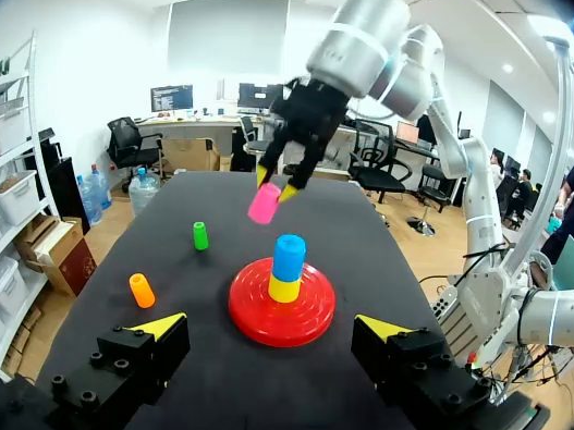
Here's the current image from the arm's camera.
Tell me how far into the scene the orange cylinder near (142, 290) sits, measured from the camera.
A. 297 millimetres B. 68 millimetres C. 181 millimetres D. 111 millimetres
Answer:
A
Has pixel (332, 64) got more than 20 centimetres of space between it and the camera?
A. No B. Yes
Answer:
B
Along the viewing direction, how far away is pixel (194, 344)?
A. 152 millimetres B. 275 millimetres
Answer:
B
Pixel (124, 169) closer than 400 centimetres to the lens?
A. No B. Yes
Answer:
B
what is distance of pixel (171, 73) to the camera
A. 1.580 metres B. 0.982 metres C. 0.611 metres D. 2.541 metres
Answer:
D
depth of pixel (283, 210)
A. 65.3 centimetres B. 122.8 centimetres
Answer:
A
